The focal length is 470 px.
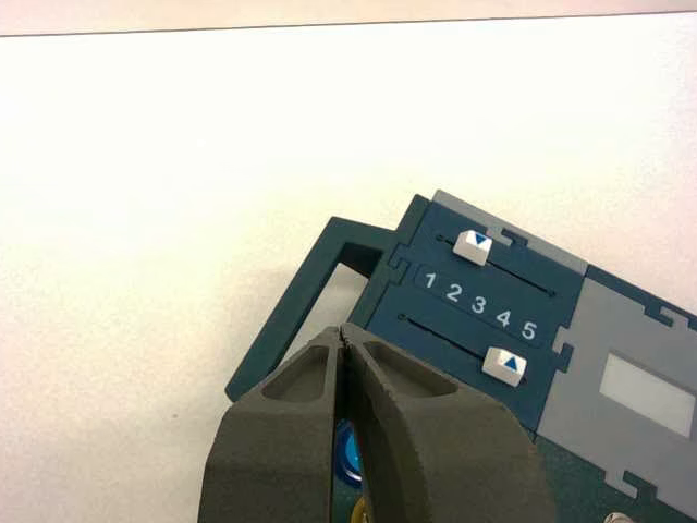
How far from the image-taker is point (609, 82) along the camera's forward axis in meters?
0.491

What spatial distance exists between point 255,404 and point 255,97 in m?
0.383

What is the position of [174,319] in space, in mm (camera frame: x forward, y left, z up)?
(324, 123, -41)

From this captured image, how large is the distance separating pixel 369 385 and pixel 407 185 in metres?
0.317

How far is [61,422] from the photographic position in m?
0.285

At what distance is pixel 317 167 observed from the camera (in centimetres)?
39.6

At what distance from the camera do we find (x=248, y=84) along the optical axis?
0.423m

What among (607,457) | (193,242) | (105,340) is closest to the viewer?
(607,457)

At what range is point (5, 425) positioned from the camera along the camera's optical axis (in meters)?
0.278

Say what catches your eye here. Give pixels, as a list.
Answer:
- blue button (349, 455)

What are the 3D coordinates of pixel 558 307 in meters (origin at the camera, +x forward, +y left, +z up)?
(0.275, -0.117, -0.026)

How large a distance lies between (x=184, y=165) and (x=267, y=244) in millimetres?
100

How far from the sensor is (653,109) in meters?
0.483

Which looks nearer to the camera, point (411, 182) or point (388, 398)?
point (388, 398)

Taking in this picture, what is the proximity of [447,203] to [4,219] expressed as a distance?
32.2 centimetres

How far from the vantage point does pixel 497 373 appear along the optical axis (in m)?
0.245

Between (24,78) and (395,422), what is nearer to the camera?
(395,422)

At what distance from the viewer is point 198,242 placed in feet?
1.152
